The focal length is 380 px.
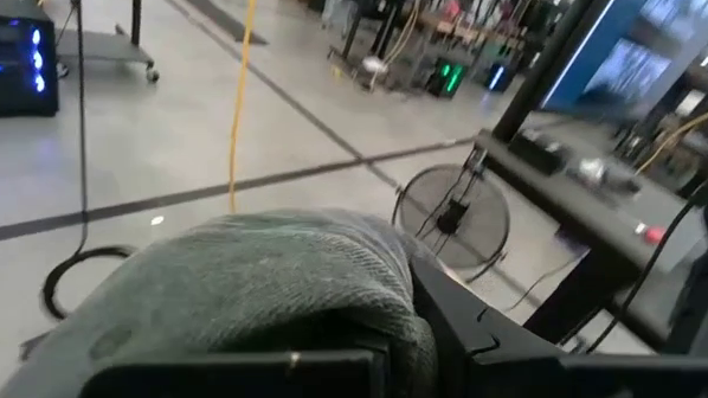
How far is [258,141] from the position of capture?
2.474 m

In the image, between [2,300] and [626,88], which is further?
[2,300]

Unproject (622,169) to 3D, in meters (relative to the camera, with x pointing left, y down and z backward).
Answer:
(-0.719, -0.078, -1.005)

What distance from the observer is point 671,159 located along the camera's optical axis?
2724 millimetres

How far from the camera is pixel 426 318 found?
0.260ft

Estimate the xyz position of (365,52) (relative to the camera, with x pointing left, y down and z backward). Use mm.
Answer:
(-133, -1681, -4426)

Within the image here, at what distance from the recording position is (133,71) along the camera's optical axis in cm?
265.6

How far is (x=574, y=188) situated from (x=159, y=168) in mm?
1827

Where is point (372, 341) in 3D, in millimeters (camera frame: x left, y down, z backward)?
(-3, 23, -61)

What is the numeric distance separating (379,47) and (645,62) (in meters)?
3.655

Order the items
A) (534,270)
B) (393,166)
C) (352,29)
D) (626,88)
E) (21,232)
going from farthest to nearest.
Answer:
(352,29)
(393,166)
(534,270)
(21,232)
(626,88)

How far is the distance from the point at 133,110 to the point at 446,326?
262.2 cm

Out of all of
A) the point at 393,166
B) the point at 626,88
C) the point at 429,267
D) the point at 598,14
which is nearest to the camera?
the point at 429,267

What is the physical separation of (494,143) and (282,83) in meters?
2.740

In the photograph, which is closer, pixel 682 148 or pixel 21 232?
pixel 21 232

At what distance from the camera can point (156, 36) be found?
10.719ft

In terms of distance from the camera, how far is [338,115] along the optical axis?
3.194 m

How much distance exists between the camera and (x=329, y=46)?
15.667 ft

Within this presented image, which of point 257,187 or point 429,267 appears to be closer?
point 429,267

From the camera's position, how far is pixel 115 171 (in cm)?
181.7

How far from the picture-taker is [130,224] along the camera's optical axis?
1.602 m

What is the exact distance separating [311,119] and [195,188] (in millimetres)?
1324

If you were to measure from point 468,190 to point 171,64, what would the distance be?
243.9 centimetres
